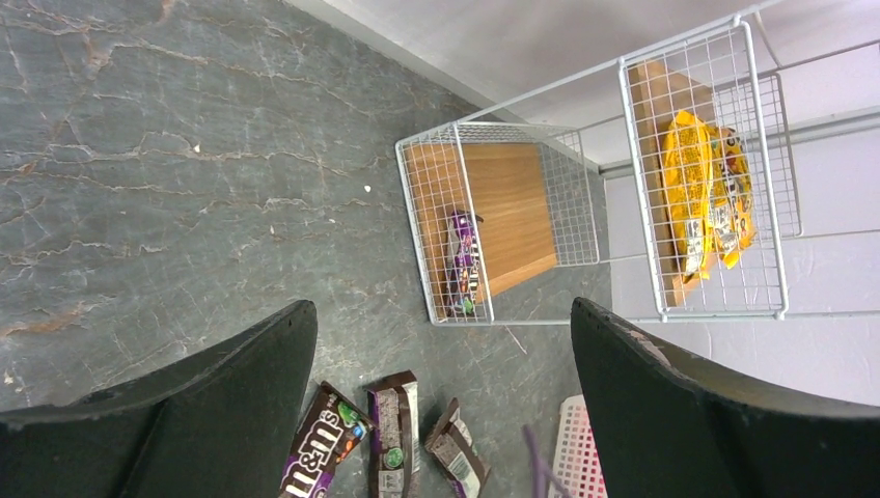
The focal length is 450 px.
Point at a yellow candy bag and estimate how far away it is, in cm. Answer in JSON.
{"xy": [686, 170], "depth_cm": 32.2}
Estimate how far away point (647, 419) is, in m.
0.09
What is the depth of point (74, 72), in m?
0.27
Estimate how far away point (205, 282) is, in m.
0.32
